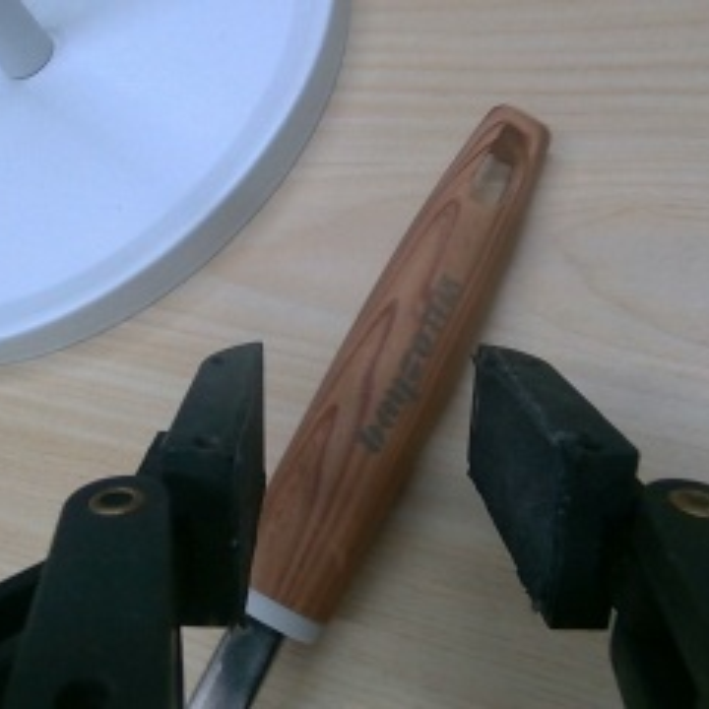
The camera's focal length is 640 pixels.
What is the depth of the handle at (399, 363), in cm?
13.5
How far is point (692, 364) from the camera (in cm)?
12.8
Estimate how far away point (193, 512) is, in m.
0.072
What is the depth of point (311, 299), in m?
0.159
